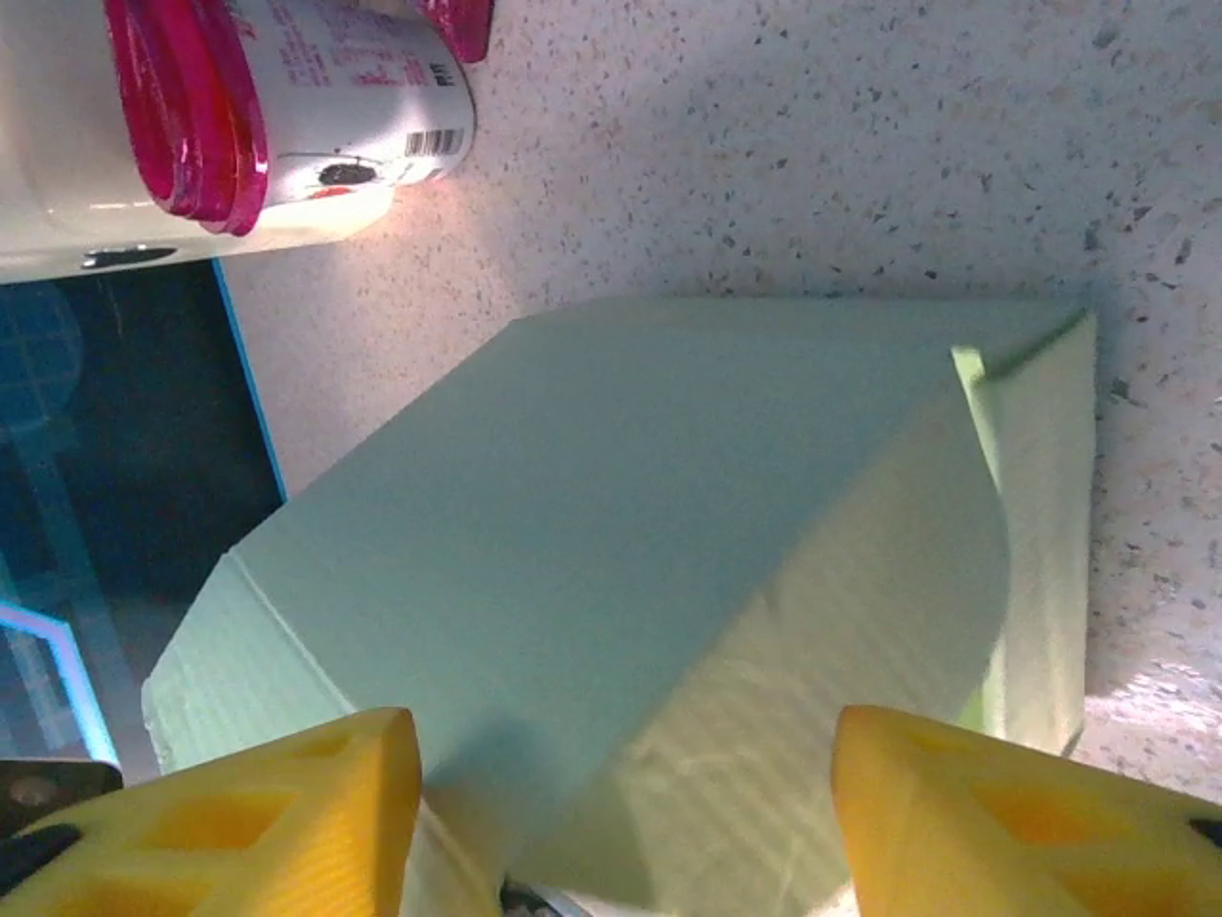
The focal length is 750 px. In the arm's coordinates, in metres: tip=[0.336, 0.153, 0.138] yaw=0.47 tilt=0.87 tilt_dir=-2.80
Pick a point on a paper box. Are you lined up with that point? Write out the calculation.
Paper box: pixel (673, 530)
Where the gripper would land if it went straight down: (714, 690)
Offset right in the picture: about -0.026 m
Offset up in the picture: about 0.010 m
Picture right, in the arm's axes = (cos(yaw), sin(yaw)) = (cos(0.47), sin(0.47)) = (0.892, 0.453)
Picture up, in the arm's axes = (-sin(yaw), cos(yaw)) = (-0.453, 0.892)
Move = offset right * picture right + offset up * picture up = -0.026 * (0.892, 0.453) + 0.010 * (-0.453, 0.892) = (-0.028, -0.003) m
Goal = tip + move = (0.336, 0.153) + (-0.028, -0.003) = (0.308, 0.150) m
Distance to move = sqrt((-0.028)^2 + (-0.003)^2) = 0.028 m
Lined up (within 0.02 m)? 0.028 >= 0.02, so no
